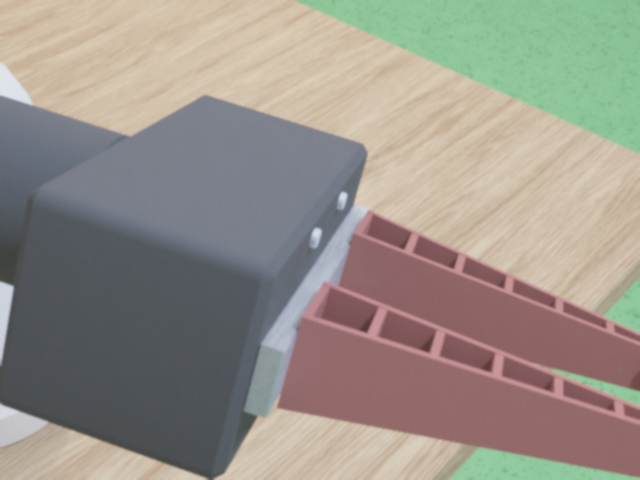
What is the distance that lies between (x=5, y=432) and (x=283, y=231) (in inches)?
20.46

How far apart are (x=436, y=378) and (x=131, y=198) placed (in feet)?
0.267

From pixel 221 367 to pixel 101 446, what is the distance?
51.6 cm

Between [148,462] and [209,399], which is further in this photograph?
[148,462]

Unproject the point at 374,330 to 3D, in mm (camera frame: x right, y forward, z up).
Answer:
(13, 247, -21)

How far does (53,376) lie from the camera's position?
0.241m

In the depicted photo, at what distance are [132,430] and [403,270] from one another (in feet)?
0.314

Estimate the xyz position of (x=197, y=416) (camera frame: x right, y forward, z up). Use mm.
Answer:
(-27, 236, -40)

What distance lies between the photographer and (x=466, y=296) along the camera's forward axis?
0.979 feet

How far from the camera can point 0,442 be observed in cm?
70.6

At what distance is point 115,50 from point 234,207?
2.982 feet

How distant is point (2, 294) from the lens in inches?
26.61

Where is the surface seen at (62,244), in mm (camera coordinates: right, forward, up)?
(-56, 230, -1)

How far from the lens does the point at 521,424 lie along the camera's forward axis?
0.247 meters

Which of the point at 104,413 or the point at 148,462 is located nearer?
the point at 104,413

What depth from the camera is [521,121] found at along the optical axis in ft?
3.404

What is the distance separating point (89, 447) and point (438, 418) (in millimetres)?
513

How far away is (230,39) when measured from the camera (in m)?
1.140

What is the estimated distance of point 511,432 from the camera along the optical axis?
248 mm

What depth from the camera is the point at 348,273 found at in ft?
0.997
